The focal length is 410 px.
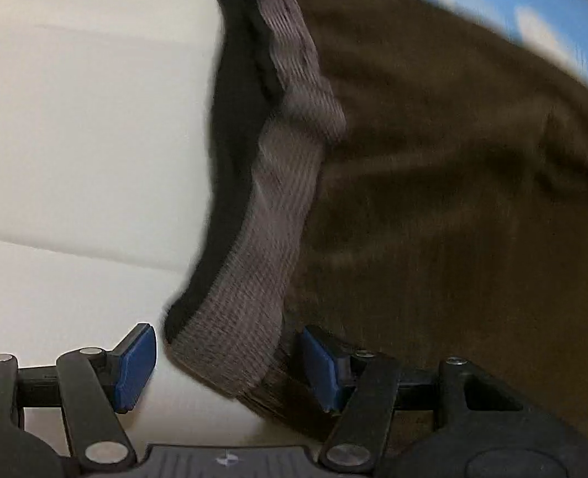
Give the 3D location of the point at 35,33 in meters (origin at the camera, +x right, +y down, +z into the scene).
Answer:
(-0.170, -0.142, 0.212)

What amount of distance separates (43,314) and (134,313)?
43 mm

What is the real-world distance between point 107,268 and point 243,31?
0.177 meters

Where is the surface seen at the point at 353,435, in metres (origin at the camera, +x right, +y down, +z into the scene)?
(0.012, 0.036, 0.069)

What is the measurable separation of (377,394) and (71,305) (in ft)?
0.473

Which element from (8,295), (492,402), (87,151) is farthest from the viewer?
(87,151)

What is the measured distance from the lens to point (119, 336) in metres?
0.168

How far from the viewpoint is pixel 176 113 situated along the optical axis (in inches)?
8.78

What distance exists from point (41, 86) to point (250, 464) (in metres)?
0.238

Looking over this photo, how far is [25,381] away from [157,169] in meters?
0.147

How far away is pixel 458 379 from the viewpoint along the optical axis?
0.089 m

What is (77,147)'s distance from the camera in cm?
19.4

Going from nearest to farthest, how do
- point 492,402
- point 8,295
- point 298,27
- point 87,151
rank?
point 492,402
point 8,295
point 87,151
point 298,27

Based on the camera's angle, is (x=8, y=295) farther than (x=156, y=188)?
No

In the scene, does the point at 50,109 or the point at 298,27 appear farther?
the point at 298,27

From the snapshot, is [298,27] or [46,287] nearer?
[46,287]

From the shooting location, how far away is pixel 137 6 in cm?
24.9

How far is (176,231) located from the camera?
0.196 m

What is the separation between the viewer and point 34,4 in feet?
0.725

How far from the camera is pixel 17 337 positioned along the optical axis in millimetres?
151

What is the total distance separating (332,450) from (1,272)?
17.4cm

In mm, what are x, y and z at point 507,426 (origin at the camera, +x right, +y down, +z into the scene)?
(43, 36, 66)

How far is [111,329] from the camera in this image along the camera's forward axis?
0.552 feet
